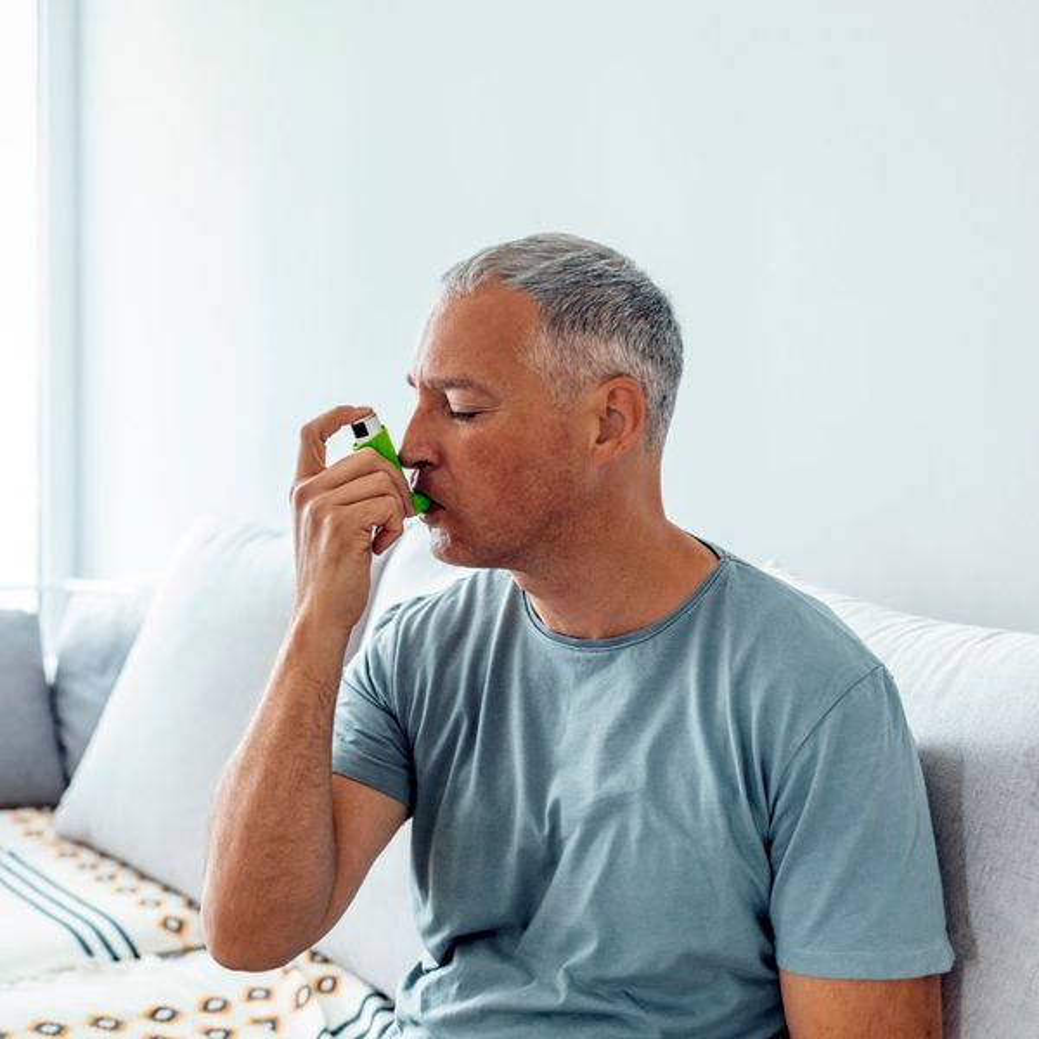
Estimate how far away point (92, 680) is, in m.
2.775
